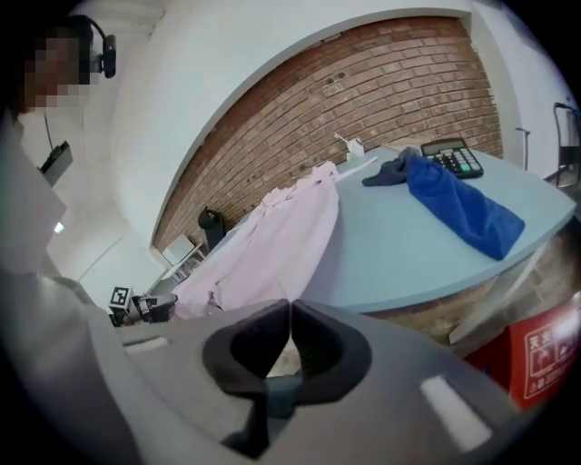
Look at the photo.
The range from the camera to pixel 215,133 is 31.1 inches.
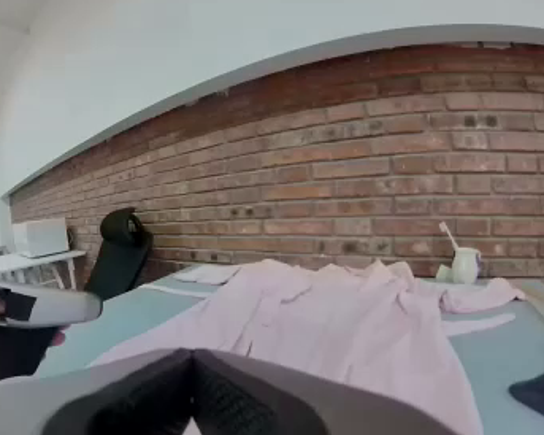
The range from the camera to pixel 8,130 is 61.1 inches.
